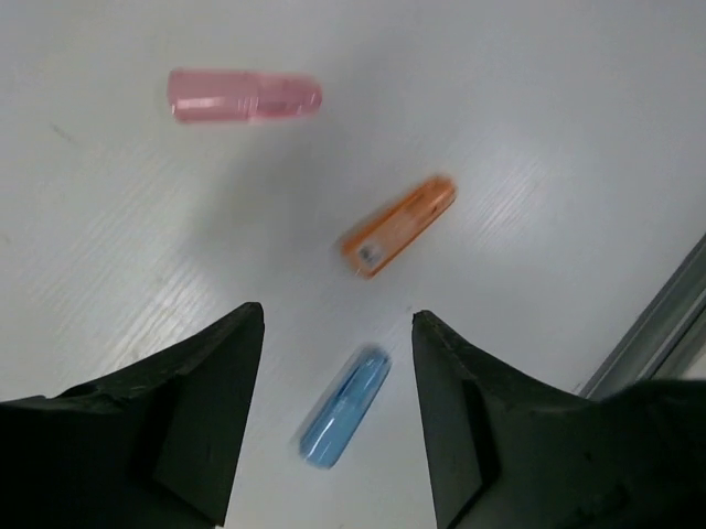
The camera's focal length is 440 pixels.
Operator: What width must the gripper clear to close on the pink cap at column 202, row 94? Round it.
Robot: Just about 0.03 metres.
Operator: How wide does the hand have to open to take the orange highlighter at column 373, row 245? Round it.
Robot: About 0.03 metres across.
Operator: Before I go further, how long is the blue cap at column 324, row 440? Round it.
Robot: About 0.09 metres, I think.
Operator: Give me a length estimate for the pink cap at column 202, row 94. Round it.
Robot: Roughly 0.09 metres at its longest.
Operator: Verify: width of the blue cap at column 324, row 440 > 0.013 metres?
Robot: yes
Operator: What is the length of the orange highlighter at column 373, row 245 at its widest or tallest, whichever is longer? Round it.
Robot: Looks like 0.09 metres.
